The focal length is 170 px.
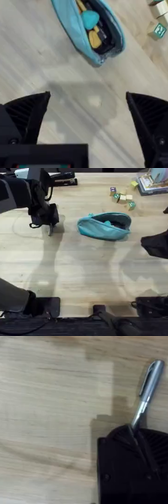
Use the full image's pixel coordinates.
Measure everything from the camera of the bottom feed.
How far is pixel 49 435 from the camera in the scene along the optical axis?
21.4 cm

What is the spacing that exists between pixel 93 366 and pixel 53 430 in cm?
9.0

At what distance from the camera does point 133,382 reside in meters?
0.192

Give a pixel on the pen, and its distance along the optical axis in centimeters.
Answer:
[146,392], 18.6 centimeters

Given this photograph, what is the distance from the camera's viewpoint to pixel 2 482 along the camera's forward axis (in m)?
0.236

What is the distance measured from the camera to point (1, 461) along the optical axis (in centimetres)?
22.7

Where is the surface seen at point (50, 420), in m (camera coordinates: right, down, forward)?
(-0.041, 0.000, 0.209)

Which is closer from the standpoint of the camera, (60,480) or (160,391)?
(160,391)

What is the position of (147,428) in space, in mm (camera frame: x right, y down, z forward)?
(79, 10, 206)

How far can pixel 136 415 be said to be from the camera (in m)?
0.197

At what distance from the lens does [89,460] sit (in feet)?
0.727

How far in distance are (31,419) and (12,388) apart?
4.1cm

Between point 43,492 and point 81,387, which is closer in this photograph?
point 81,387

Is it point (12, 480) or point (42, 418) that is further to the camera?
point (12, 480)

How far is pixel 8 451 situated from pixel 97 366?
15.4 cm

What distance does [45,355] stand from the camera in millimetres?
189

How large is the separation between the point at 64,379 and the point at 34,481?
142 millimetres

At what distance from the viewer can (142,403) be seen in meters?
0.191
